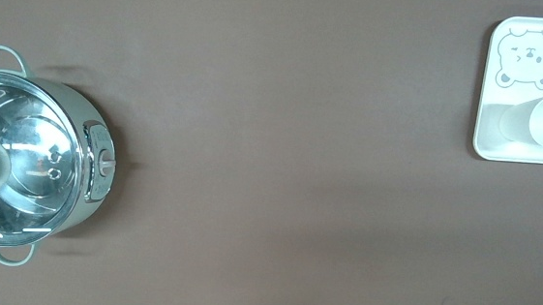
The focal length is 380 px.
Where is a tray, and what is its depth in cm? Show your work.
Position in the image: (511, 88)
Edges: (508, 18), (508, 161)
Size in pixels = 161 − 18 = 143 px
True size ≈ 22.1 cm
Depth = focal length × true size ÷ size in pixels = 380 × 22.1 ÷ 143 = 58.7 cm
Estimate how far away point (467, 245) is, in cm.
64.5
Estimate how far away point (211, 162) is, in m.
0.638
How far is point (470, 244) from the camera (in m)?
0.645
